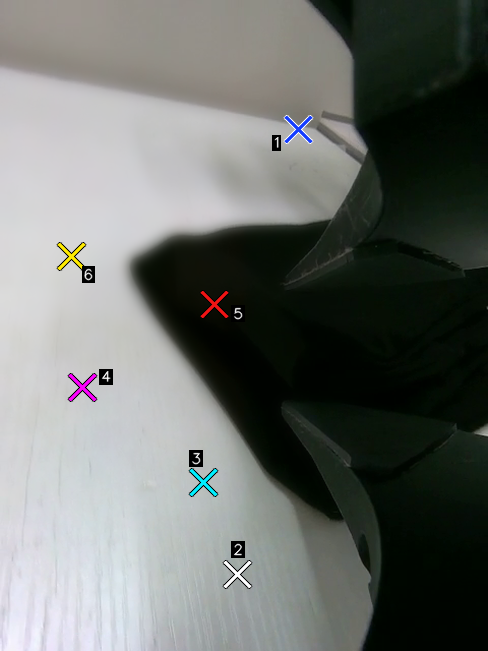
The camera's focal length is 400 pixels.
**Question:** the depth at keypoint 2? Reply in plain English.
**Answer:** The distance from the camera to keypoint 2 comes out to 5.0 inches.

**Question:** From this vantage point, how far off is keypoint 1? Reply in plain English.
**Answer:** The distance between the lens and keypoint 1 is 26.1 inches.

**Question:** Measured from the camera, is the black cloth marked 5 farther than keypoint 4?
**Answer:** Yep.

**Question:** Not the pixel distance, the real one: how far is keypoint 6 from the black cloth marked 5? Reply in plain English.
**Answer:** Measured point to point, keypoint 6 and the black cloth marked 5 are 3.7 inches apart.

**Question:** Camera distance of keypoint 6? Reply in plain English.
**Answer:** Keypoint 6 appears at a camera distance of 9.3 inches.

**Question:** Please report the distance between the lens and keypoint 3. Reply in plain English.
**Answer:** Looking through the camera, keypoint 3 is about 5.8 inches away.

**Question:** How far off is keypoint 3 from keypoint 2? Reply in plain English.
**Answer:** The distance separating keypoint 2 and keypoint 3 is roughly 1.3 inches.

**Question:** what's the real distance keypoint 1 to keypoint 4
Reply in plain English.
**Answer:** The distance from keypoint 1 to keypoint 4 is 25.0 inches.

